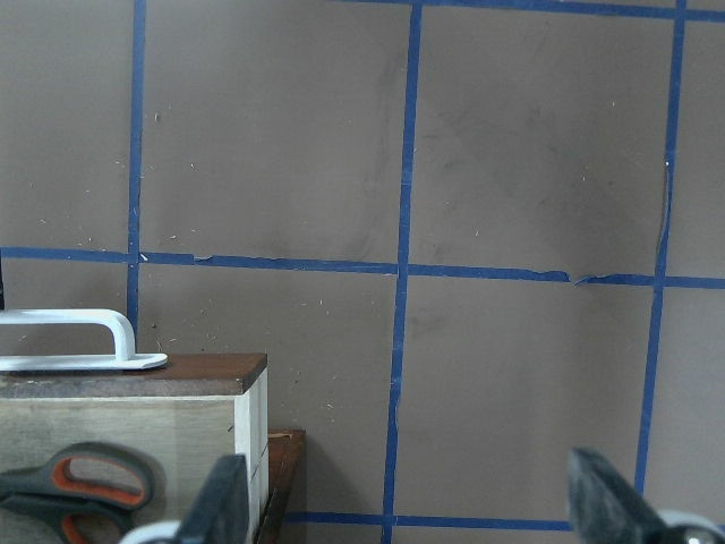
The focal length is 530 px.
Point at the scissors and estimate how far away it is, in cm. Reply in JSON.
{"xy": [49, 493], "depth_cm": 31.6}
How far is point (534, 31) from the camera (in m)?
0.464
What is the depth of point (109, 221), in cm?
47.2
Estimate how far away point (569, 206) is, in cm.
47.8
